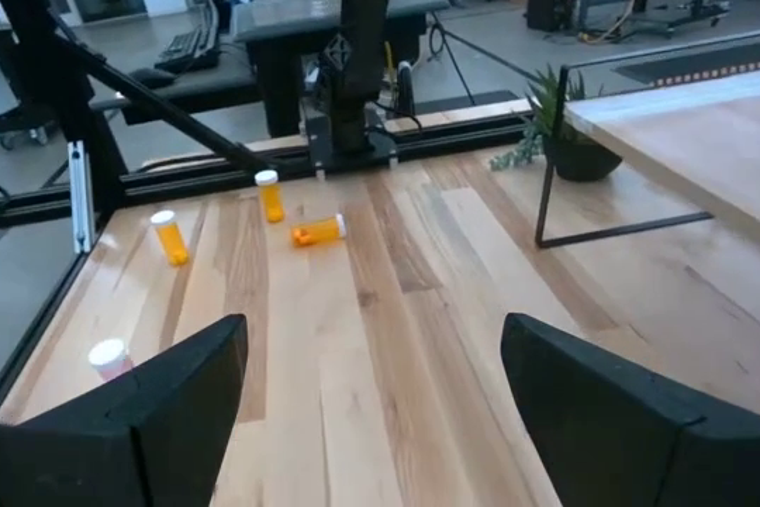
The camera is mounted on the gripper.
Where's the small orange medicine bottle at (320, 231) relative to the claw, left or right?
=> Left.
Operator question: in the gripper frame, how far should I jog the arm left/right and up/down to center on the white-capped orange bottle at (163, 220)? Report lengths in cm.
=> Left by 20.0 cm, then down by 8.4 cm.
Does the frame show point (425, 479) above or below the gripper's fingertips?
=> Below.
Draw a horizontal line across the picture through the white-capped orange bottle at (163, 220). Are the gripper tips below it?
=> Yes.
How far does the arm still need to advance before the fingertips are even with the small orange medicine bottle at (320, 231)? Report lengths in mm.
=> 406 mm.
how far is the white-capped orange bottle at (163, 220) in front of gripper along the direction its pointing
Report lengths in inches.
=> 15.3 in.
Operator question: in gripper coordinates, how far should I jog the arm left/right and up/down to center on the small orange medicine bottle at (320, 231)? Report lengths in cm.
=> Left by 2.7 cm, then down by 10.2 cm.
